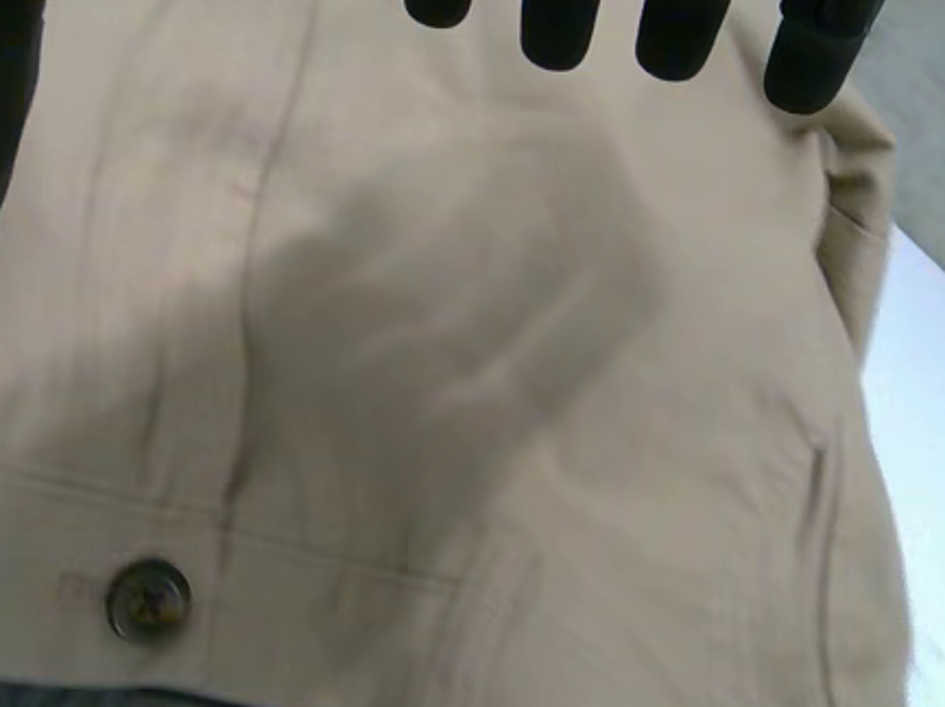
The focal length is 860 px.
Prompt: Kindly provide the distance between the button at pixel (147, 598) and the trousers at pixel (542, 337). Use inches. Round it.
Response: 5 inches

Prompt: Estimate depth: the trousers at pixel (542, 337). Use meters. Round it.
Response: 0.25 meters

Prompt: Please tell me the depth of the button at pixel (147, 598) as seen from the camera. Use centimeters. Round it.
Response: 18 centimeters

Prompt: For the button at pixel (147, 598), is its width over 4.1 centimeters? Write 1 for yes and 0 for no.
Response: 0

